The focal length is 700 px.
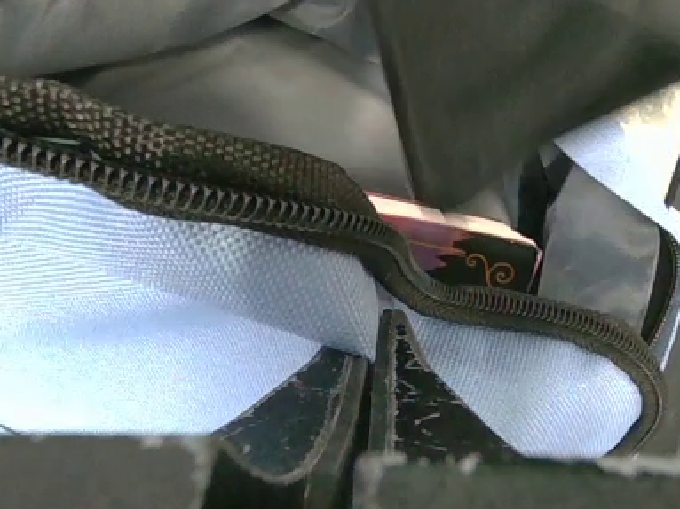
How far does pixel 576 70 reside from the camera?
12.2 centimetres

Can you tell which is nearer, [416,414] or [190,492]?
[190,492]

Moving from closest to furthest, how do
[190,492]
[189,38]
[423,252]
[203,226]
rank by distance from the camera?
[190,492] < [203,226] < [423,252] < [189,38]

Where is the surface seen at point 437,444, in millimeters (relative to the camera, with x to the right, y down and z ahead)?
(11, 21, 78)

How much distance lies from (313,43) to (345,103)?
0.03 meters

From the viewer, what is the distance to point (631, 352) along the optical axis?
7.07 inches

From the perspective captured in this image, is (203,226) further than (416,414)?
Yes

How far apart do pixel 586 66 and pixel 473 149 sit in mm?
30

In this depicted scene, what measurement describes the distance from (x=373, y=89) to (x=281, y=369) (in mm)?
160

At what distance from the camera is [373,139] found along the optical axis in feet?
0.96

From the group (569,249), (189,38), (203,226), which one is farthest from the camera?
(189,38)

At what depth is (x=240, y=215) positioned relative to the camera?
13.3 centimetres

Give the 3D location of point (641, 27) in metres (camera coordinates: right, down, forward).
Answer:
(0.050, -0.038, 0.110)

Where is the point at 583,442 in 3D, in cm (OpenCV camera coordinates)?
(6.7, 5.2, 18.6)

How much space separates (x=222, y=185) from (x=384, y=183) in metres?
0.17

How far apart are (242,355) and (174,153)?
0.201 ft

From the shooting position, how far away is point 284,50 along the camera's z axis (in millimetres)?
289

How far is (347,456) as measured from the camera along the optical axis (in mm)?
75

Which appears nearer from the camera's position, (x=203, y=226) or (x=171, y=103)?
(x=203, y=226)

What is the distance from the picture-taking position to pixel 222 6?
0.29 metres

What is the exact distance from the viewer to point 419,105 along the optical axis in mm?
133

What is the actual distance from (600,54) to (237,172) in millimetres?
70

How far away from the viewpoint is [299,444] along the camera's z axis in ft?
0.26
